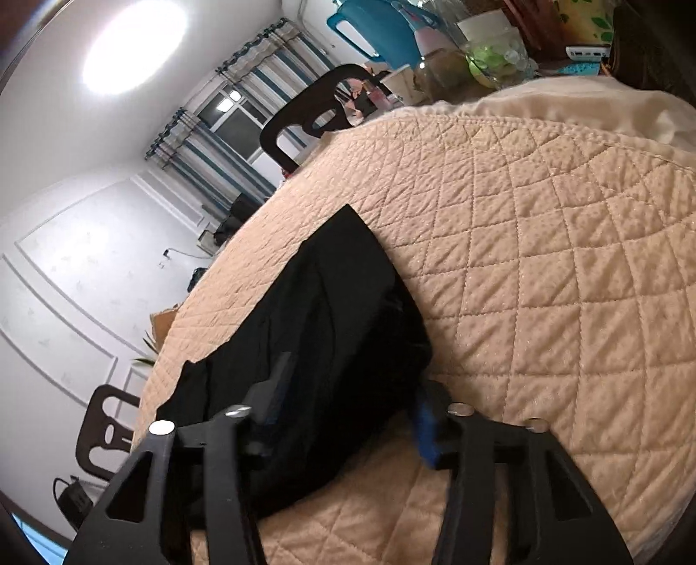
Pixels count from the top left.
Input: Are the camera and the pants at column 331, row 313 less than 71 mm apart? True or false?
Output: False
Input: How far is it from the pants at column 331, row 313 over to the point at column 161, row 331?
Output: 873 mm
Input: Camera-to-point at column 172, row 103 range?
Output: 2769 mm
